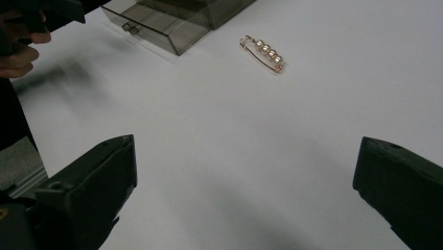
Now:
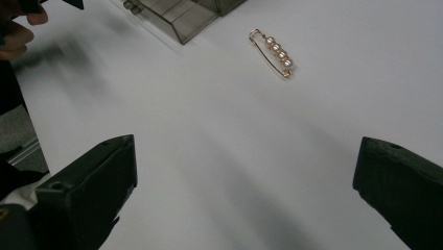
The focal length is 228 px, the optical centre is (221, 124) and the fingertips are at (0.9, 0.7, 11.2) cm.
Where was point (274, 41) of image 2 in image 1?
[264, 43]
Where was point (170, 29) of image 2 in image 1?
[167, 43]
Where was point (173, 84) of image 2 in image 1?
[171, 89]
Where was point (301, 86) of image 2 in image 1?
[293, 80]
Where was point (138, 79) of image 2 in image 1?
[137, 88]
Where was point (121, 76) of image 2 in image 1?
[121, 87]
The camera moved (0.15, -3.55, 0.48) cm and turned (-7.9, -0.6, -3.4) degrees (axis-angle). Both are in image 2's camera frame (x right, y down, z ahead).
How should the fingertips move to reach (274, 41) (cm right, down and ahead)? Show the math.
In image 1: (264, 43)
Lens distortion: small
With the camera's turn undone = (264, 43) rotated by (7.9, 0.6, 3.4) degrees = (275, 8)
Shift in y = 8 - 41 = -33 px
Pixels from centre = 8 - 124 = -116 px
Depth = (focal length * move down - pixels from centre * move ahead) / shift = (228 * (-3.55) - (-116) * 0.48) / (-33) = (-809.4 - (-55.68)) / (-33) = -753.72 / (-33) = 22.8 cm
Right of the camera = (x - centre x) * depth / focal length = (274 - 221) * 22.8 / 228 = 5.3 cm
Down from the camera = (y - centre y) * depth / focal length = (41 - 124) * 22.8 / 228 = -8.3 cm
From the fingertips = (right, down, depth) - fingertips = (5.3, -8.3, 22.8) - (0.9, 0.7, 11.2) = (4.4, -9.0, 11.6) cm
Is that point where the fingertips would close? no
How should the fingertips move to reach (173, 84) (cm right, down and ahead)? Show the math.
In image 1: (171, 89)
Lens distortion: small
With the camera's turn undone = (171, 89) rotated by (7.9, 0.6, 3.4) degrees = (175, 53)
Shift in y = 53 - 84 = -31 px
Pixels from centre = 53 - 124 = -71 px
Depth = (focal length * move down - pixels from centre * move ahead) / shift = (228 * (-3.55) - (-71) * 0.48) / (-31) = (-809.4 - (-34.08)) / (-31) = -775.32 / (-31) = 25.0 cm
Right of the camera = (x - centre x) * depth / focal length = (173 - 221) * 25.0 / 228 = -5.3 cm
Down from the camera = (y - centre y) * depth / focal length = (84 - 124) * 25.0 / 228 = -4.4 cm
From the fingertips = (right, down, depth) - fingertips = (-5.3, -4.4, 25.0) - (0.9, 0.7, 11.2) = (-6.2, -5.1, 13.8) cm
Is that point where the fingertips would close? no
